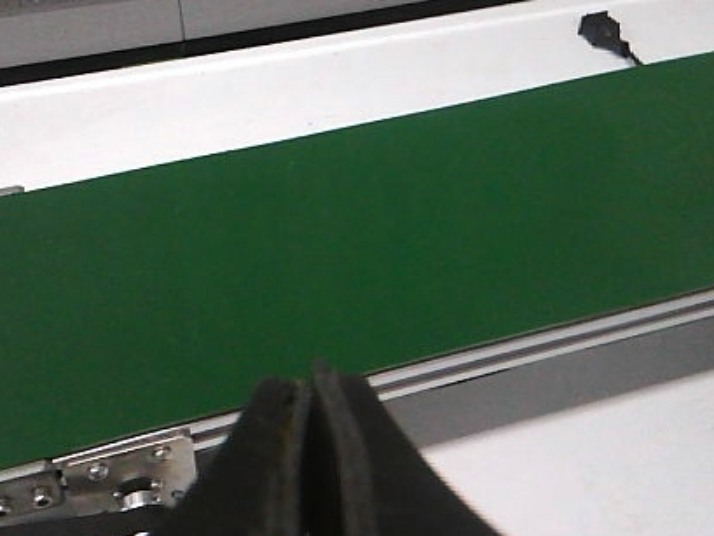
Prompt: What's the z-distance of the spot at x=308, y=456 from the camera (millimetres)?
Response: 111 mm.

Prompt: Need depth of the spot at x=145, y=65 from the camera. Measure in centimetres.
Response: 59.3 cm.

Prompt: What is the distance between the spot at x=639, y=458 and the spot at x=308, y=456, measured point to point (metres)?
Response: 0.341 m.

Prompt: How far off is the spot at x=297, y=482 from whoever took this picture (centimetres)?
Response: 8.8 cm.

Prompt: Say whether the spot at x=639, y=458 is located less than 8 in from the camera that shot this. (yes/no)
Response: No.

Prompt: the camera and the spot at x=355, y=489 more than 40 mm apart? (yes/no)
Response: Yes.

